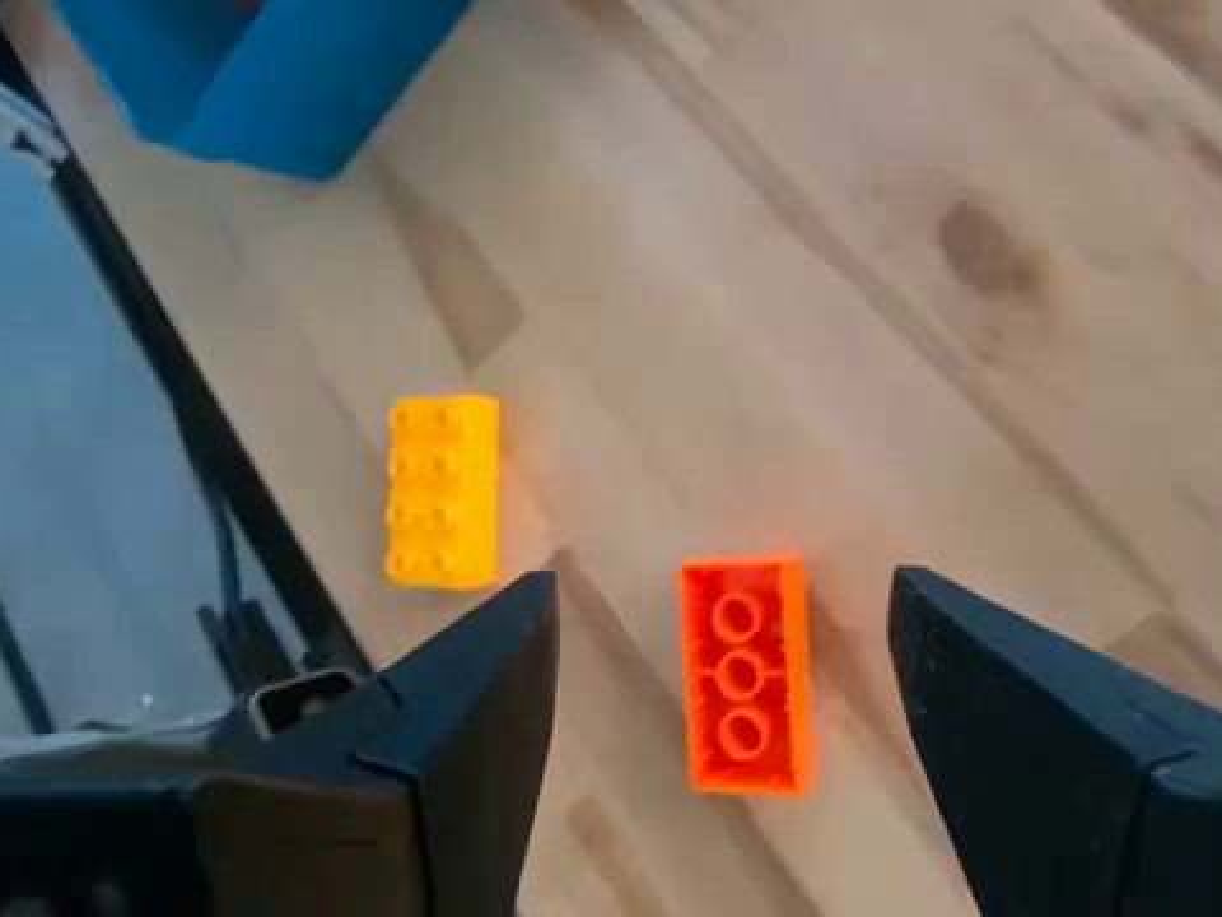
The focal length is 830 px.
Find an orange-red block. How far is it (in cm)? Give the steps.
Position in the image: (747, 676)
Endpoints: (741, 557), (749, 796)
Span in the image = √((749 - 741)² + (796 - 557)²) = 239 px
Actual span ≈ 6.6 cm
Distance = focal length × actual span / span in the image = 830 × 6.6 / 239 = 22.9 cm
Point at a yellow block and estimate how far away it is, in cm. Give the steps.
Position in the image: (444, 490)
Endpoints: (442, 396), (442, 589)
Span in the image = 589 - 396 = 193 px
Actual span ≈ 6.3 cm
Distance = focal length × actual span / span in the image = 830 × 6.3 / 193 = 27.1 cm
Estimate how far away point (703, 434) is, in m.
0.26
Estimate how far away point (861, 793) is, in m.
0.23
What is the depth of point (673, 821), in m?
0.26
